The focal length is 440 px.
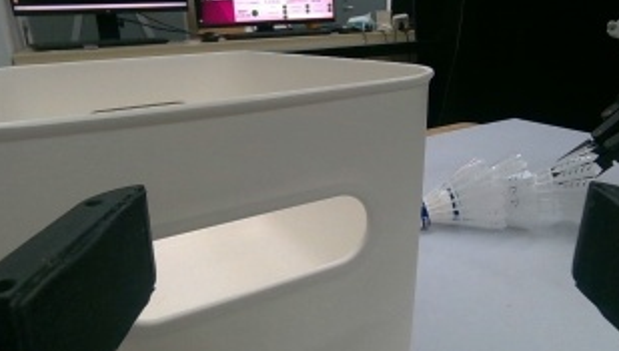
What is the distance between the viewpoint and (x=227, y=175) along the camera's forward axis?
0.13 metres

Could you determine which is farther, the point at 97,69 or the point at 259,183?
the point at 97,69

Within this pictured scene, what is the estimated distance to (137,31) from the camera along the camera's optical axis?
1.97 meters

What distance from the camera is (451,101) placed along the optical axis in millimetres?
1566

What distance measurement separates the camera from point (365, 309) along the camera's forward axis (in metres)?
0.17

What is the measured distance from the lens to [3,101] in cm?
28.4

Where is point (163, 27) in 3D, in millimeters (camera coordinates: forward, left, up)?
(2061, 692, 703)

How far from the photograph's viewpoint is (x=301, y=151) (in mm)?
137

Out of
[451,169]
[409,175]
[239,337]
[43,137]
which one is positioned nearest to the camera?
[43,137]

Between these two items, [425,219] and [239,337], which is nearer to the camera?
[239,337]

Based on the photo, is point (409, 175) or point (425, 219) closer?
point (409, 175)

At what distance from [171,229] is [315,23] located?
1960 mm

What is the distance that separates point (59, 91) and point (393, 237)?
0.28 meters

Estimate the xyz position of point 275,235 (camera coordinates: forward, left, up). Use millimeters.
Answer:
(344, 27, -47)

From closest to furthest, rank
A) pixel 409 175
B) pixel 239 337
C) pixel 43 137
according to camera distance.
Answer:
1. pixel 43 137
2. pixel 239 337
3. pixel 409 175

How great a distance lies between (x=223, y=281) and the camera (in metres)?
0.29

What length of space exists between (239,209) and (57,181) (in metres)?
0.05

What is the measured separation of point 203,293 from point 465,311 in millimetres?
163

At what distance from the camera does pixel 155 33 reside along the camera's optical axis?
6.660ft

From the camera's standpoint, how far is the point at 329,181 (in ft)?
0.47

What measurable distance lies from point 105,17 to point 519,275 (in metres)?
1.79

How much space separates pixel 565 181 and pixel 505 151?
21.7 cm

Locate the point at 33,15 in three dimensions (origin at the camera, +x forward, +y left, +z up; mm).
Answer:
(1482, 941, 547)
